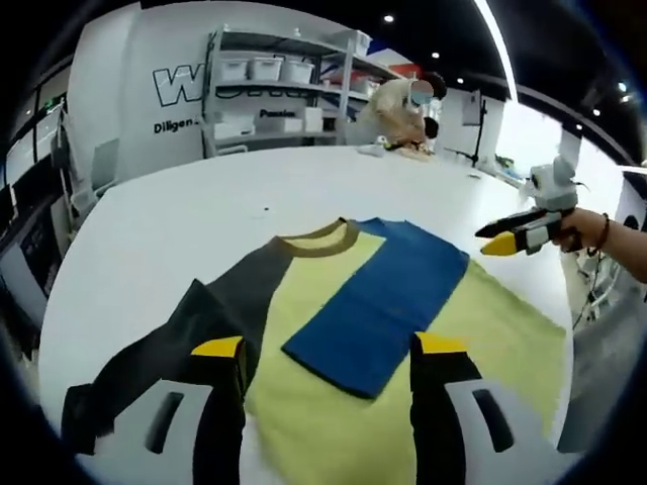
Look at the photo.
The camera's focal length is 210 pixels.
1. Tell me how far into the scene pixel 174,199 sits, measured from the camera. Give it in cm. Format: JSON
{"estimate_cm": 40.1}
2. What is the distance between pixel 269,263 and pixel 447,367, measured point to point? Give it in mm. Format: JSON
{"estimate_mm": 224}
